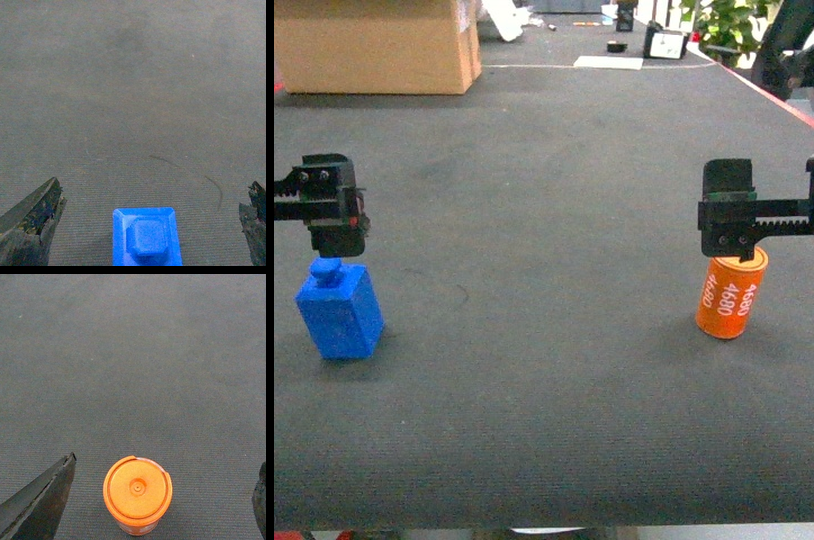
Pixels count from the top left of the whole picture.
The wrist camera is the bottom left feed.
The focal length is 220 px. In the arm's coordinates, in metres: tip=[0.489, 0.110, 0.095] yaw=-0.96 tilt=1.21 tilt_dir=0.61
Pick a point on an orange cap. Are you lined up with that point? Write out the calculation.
Orange cap: pixel (138, 495)
Where the gripper would land if lowered vertically: (153, 499)
Error right in the image ≈ -0.010 m
Error up in the image ≈ 0.002 m
Image right, in the arm's axes = (cos(yaw), sin(yaw)) = (cos(-0.96), sin(-0.96)) = (0.574, -0.819)
Image up, in the arm's axes = (-sin(yaw), cos(yaw)) = (0.819, 0.574)
Move = error right · image right + error up · image up = -0.010 · (0.574, -0.819) + 0.002 · (0.819, 0.574) = (-0.004, 0.009) m
New position = tip + move = (0.489, 0.110) + (-0.004, 0.009) = (0.485, 0.119) m
Distance to move = √((-0.004)² + 0.009²) = 0.010 m
Lined up (within 0.02 m)? 0.010 < 0.02, so yes
